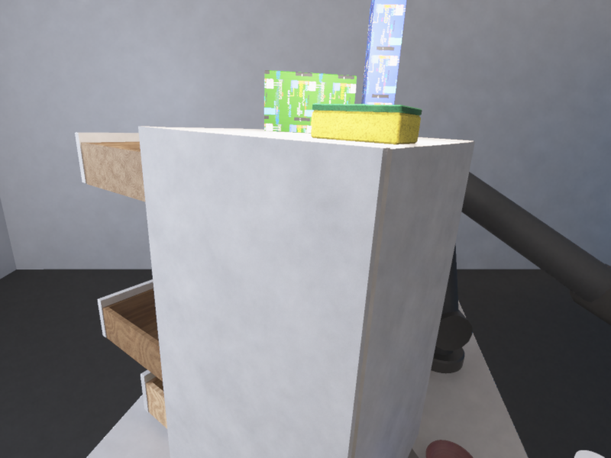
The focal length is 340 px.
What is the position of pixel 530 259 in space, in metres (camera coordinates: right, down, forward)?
(0.436, 0.059, 0.655)

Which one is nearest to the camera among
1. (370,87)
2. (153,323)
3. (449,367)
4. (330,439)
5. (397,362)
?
(330,439)

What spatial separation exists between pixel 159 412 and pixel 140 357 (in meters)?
0.107

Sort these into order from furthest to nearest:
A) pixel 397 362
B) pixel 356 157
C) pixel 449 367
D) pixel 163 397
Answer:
pixel 449 367 > pixel 163 397 > pixel 397 362 > pixel 356 157

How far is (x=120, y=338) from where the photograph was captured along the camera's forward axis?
0.642m

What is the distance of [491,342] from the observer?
2.233 metres

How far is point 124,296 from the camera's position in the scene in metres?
0.691

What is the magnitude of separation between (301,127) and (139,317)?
54.4 centimetres

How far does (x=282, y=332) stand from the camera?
13.09 inches

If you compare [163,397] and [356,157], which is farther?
[163,397]

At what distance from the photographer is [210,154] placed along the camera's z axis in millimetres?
336

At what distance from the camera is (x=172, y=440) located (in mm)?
538

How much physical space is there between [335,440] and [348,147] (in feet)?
0.890

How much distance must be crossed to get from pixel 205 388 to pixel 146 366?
0.226 meters

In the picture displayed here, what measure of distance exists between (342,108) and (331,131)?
23 millimetres

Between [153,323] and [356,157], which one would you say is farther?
[153,323]

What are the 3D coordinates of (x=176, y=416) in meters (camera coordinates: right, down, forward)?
(-0.196, 0.284, 0.511)

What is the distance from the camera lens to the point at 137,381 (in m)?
1.758

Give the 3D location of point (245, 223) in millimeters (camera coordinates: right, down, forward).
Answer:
(-58, -6, 329)

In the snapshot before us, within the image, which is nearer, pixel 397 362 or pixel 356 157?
pixel 356 157

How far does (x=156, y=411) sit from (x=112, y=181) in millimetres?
418

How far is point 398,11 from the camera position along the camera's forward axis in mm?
397

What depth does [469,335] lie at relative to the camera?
2.576 ft
